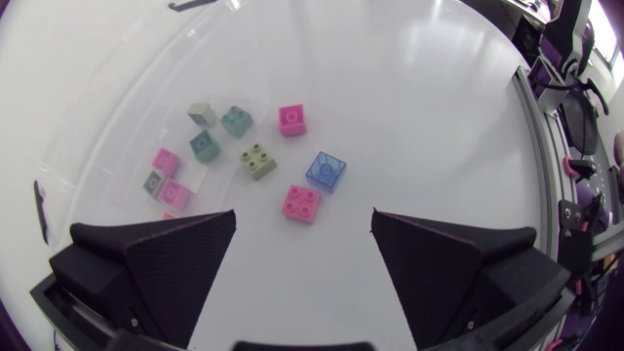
Is the green brick located at (258, 162) under 7.3 centimeters wide?
Options: No | Yes
Answer: Yes
What camera-frame translation would place the green brick located at (258, 162) exactly where the stud-up pink brick located at (174, 193) is (left/right, up/down, forward/back)?
Options: left: 11 centimeters, then down: 4 centimeters, then back: 1 centimeter | right: 11 centimeters, then down: 4 centimeters, then back: 1 centimeter | right: 11 centimeters, then up: 4 centimeters, then back: 1 centimeter | left: 11 centimeters, then up: 4 centimeters, then back: 1 centimeter
Answer: left: 11 centimeters, then down: 4 centimeters, then back: 1 centimeter
